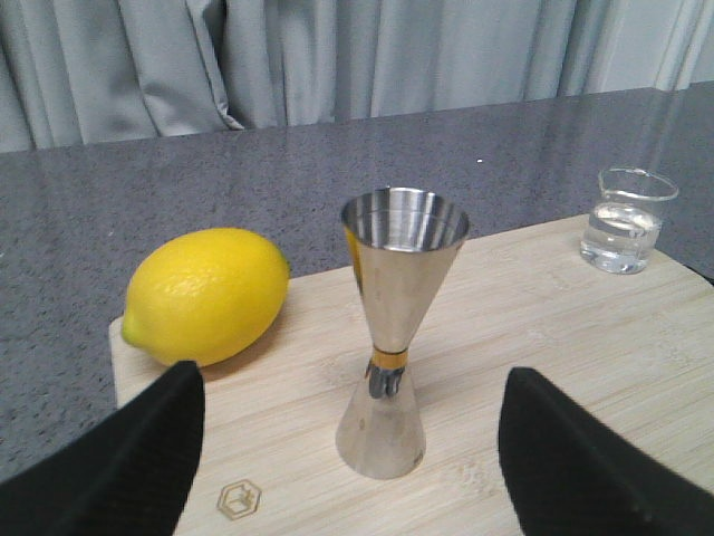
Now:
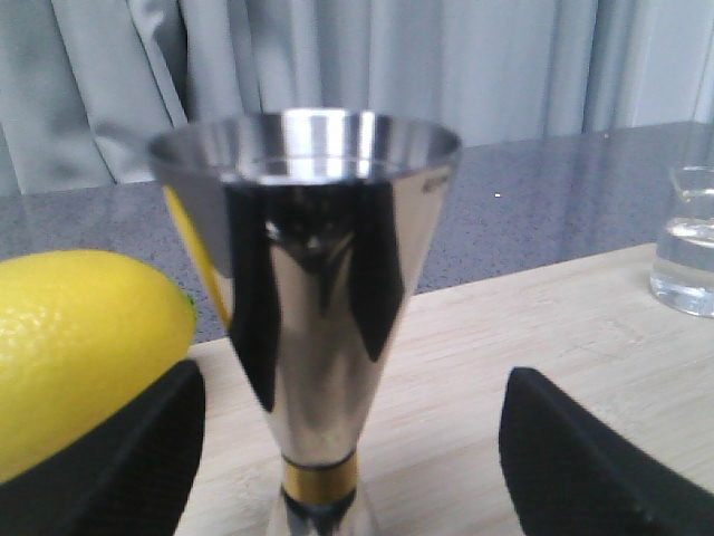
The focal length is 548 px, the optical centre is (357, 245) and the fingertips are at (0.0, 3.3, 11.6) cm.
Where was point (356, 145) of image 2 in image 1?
[423, 207]
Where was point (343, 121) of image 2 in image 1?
[418, 195]
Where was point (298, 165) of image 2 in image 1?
[395, 213]
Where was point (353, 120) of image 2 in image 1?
[423, 195]
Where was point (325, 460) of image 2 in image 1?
[393, 349]
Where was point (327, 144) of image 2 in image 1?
[409, 204]
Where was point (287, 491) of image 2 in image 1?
[373, 364]
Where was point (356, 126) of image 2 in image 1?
[424, 198]
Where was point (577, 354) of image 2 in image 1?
[523, 296]
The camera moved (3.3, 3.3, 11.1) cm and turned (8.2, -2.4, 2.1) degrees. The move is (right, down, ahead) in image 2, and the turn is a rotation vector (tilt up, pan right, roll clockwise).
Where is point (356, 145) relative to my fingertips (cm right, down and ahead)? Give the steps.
In image 1: (423, 207)
Lens distortion: small
With the camera's turn undone = (423, 207) rotated by (-8.2, 2.4, -2.1) degrees = (446, 283)
Shift in y = 283 - 145 = 138 px
Pixels from centre = 283 - 245 = 38 px
Depth = (focal length * move down - pixels from centre * move ahead) / shift = (548 * 3.3 - 38 * 11.1) / 138 = (1808.4 - 421.8) / 138 = 1386.6 / 138 = 10.0 cm
Right of the camera = (x - centre x) * depth / focal length = (356 - 357) * 10.0 / 548 = 0.0 cm
Down from the camera = (y - centre y) * depth / focal length = (145 - 245) * 10.0 / 548 = -1.8 cm
From the fingertips = (right, down, depth) - fingertips = (0.0, -1.8, 10.0) - (0.0, 3.3, 11.6) = (0.0, -5.1, -1.6) cm
Between the fingers? no
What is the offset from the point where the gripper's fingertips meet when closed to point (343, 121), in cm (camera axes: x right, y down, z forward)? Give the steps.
In image 1: (418, 195)
Lens distortion: small
With the camera's turn undone = (418, 195) rotated by (-8.2, 2.4, -2.1) degrees = (441, 271)
Shift in y = 271 - 121 = 150 px
Pixels from centre = 271 - 245 = 26 px
Depth = (focal length * move down - pixels from centre * move ahead) / shift = (548 * 3.3 - 26 * 11.1) / 150 = (1808.4 - 288.6) / 150 = 1519.8 / 150 = 10.1 cm
Right of the camera = (x - centre x) * depth / focal length = (343 - 357) * 10.1 / 548 = -0.3 cm
Down from the camera = (y - centre y) * depth / focal length = (121 - 245) * 10.1 / 548 = -2.3 cm
From the fingertips = (right, down, depth) - fingertips = (-0.3, -2.3, 10.1) - (0.0, 3.3, 11.6) = (-0.3, -5.6, -1.5) cm
Between the fingers? no
